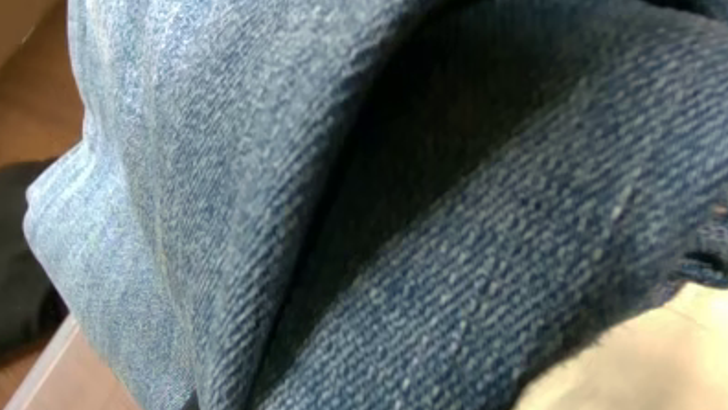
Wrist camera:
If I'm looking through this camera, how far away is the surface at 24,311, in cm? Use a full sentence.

The surface at 24,311 sits 43.5 centimetres from the camera.

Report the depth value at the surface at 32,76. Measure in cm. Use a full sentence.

The depth of the surface at 32,76 is 68.2 centimetres.

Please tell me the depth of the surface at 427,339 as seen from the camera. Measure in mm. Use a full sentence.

The estimated depth of the surface at 427,339 from the camera is 62 millimetres.

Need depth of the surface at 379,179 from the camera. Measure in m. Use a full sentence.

The depth of the surface at 379,179 is 0.069 metres.

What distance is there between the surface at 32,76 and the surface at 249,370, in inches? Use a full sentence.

From the surface at 32,76 to the surface at 249,370 it is 29.3 inches.

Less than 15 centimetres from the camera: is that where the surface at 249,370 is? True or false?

True

